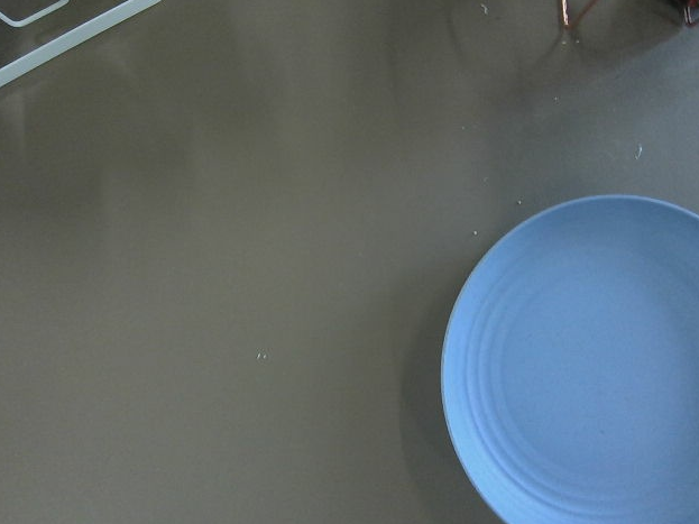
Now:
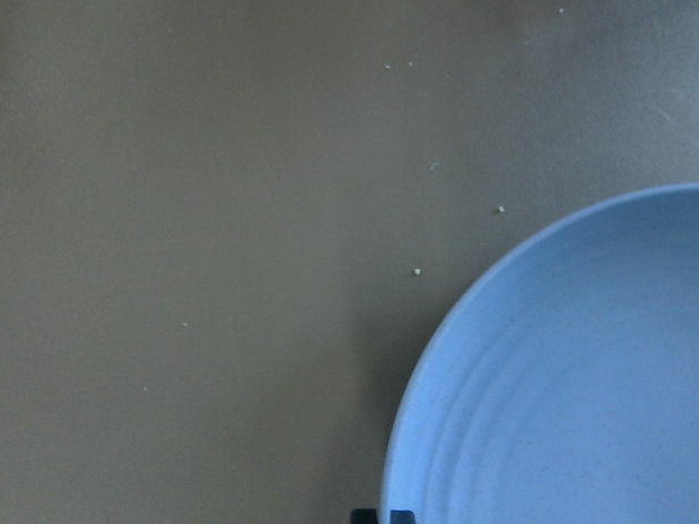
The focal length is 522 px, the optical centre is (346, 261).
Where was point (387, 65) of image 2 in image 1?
[462, 127]
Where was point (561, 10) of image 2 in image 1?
[555, 98]
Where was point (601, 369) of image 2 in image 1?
[568, 285]
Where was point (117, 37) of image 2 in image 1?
[327, 111]
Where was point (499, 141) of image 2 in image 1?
[520, 167]
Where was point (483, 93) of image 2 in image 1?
[512, 142]
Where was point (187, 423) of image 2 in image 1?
[359, 301]
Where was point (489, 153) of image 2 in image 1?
[514, 173]
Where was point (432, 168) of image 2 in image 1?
[484, 180]
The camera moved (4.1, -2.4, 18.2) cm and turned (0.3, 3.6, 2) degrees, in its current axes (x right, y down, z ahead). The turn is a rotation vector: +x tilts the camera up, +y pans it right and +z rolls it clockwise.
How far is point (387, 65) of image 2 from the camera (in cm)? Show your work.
In image 1: (462, 127)
Lens distortion: small
Without the rotation = (462, 127) rotated by (-0.3, -3.6, -2) degrees = (423, 128)
Disparity in y = 128 − 65 = 63 px
Pixels from centre = 128 − 261 = -133 px
Depth = (focal length × move down − pixels from centre × move ahead) / disparity = (522 × (-2.4) − (-133) × 18.2) / 63 = (-1252.8 − (-2420.6)) / 63 = 1167.8 / 63 = 18.5 cm
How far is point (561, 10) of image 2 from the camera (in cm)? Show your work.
In image 1: (555, 98)
Lens distortion: small
Without the rotation = (555, 98) rotated by (-0.3, -3.6, -2) degrees = (512, 98)
Disparity in y = 98 − 10 = 88 px
Pixels from centre = 98 − 261 = -163 px
Depth = (focal length × move down − pixels from centre × move ahead) / disparity = (522 × (-2.4) − (-163) × 18.2) / 88 = (-1252.8 − (-2966.6)) / 88 = 1713.8 / 88 = 19.5 cm
